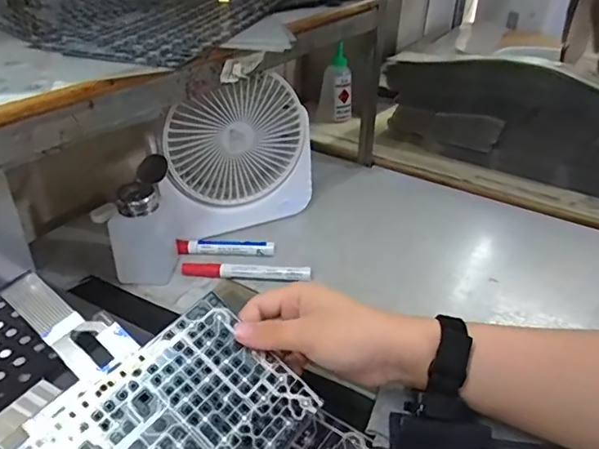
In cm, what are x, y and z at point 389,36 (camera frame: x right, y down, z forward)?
(24.7, -51.7, 137.3)

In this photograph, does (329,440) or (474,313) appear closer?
(329,440)

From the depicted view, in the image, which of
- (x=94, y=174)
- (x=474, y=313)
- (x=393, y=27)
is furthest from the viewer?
(x=393, y=27)

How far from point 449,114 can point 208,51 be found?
522 mm

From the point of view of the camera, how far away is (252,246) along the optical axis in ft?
1.946

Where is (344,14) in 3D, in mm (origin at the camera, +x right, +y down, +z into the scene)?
(51, -239, 572)

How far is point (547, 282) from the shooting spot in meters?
0.568

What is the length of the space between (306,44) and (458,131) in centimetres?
39.3

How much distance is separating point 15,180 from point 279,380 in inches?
17.93

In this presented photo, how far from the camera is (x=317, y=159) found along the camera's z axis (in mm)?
845

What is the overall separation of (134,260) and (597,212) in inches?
24.76

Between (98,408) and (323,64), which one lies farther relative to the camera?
(323,64)

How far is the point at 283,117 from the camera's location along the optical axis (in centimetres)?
60.1

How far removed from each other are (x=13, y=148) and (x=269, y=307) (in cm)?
20.4

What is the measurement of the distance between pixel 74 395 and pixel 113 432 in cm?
3.6

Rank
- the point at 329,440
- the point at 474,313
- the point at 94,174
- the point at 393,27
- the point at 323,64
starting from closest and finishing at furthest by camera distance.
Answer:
the point at 329,440 < the point at 474,313 < the point at 94,174 < the point at 323,64 < the point at 393,27

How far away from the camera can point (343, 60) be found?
92.0 centimetres

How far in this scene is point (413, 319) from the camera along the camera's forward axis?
38.3cm

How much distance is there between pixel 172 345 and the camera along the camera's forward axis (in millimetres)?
374

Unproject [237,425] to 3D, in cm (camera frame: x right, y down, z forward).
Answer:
(-4.3, 14.0, 35.5)

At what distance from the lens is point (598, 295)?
21.60 inches

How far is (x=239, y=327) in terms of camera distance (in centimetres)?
38.3

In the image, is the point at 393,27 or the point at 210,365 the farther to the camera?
the point at 393,27
